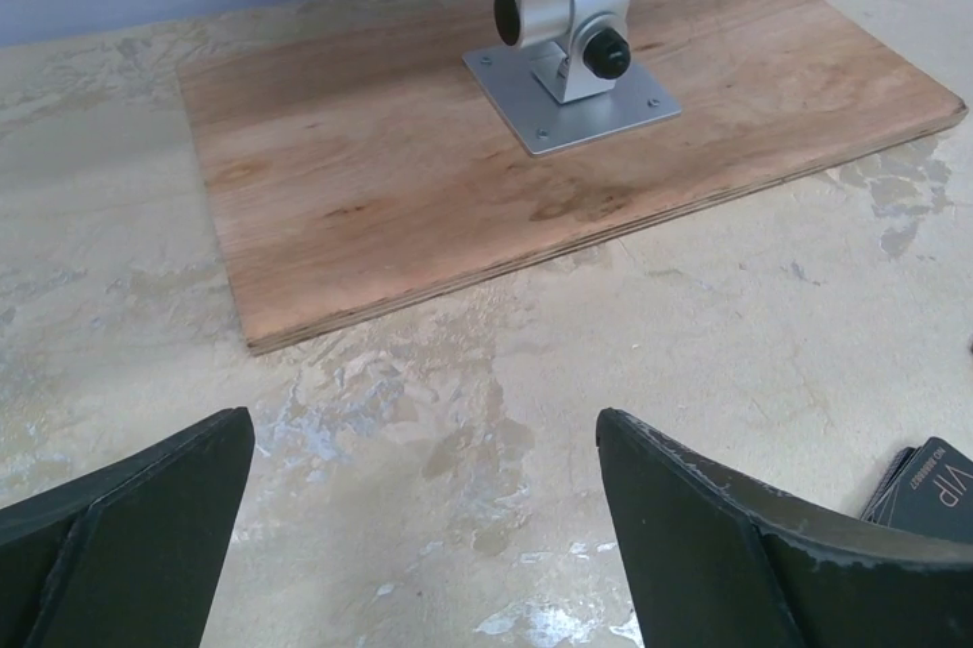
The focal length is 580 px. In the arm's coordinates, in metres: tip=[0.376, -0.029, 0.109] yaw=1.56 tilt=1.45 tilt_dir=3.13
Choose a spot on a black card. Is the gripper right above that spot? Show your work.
Black card: pixel (952, 490)
Where the gripper would land: (436, 531)
Offset right in the image ≈ 0.202 m
Offset up in the image ≈ 0.011 m
Image right, in the arm's axes = (cos(yaw), sin(yaw)) = (cos(1.56), sin(1.56)) = (0.011, 1.000)
Image up, in the arm's axes = (-sin(yaw), cos(yaw)) = (-1.000, 0.011)
Move = offset right × image right + offset up × image up = 0.202 × (0.011, 1.000) + 0.011 × (-1.000, 0.011) = (-0.009, 0.202) m
New position = tip + move = (0.376, -0.029) + (-0.009, 0.202) = (0.367, 0.173) m
Length of the move = √((-0.009)² + 0.202²) = 0.202 m
Lined up (within 0.02 m)? 0.202 ≥ 0.02, so no
